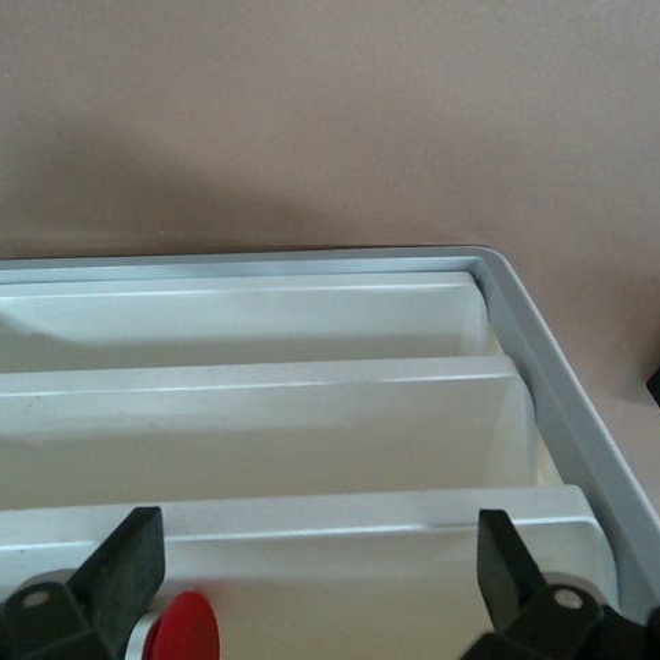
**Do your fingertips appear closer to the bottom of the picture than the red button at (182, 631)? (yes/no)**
no

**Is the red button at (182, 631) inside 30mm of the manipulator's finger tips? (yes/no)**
no

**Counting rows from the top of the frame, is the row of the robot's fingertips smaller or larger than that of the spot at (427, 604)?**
smaller

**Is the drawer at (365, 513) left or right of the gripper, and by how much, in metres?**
0.013 to the right

